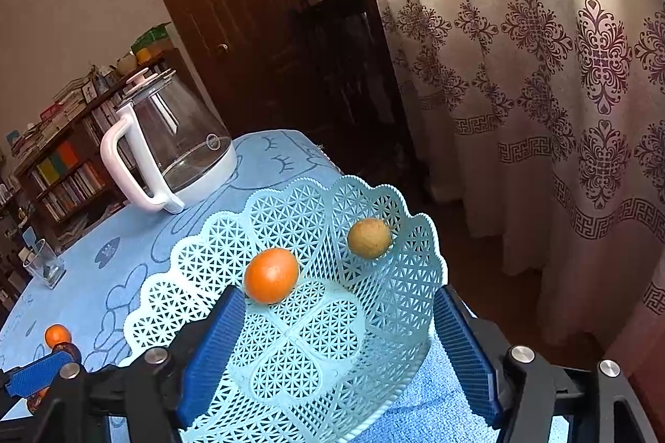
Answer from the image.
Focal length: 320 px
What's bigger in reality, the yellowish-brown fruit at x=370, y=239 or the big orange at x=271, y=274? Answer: The big orange.
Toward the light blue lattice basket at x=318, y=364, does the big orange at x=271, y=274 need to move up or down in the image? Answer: Down.
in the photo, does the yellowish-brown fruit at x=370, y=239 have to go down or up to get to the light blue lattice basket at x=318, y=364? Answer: Down.
